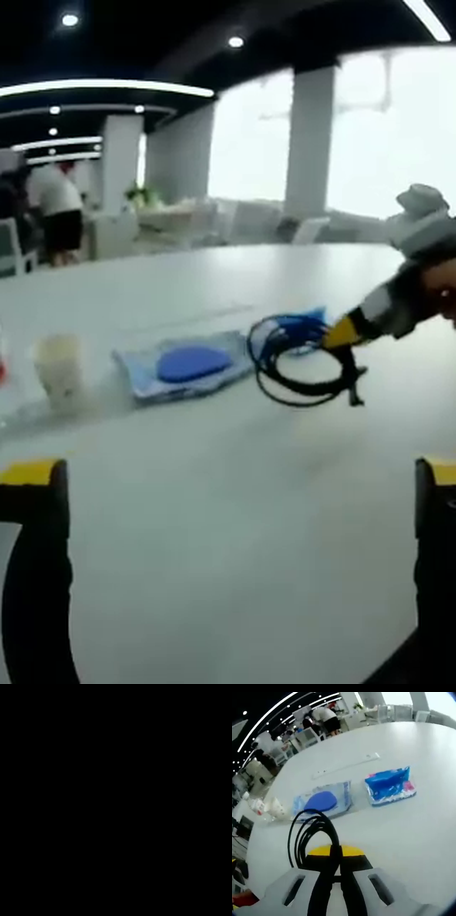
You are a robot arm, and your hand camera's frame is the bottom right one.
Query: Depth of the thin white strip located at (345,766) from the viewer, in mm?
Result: 377 mm
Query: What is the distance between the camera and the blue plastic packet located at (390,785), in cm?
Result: 23.2 cm
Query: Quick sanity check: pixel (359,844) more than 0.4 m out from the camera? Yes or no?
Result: no
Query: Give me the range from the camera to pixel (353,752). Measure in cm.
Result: 42.8 cm
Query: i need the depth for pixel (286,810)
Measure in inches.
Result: 13.8 in
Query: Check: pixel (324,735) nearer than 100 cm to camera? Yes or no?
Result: no
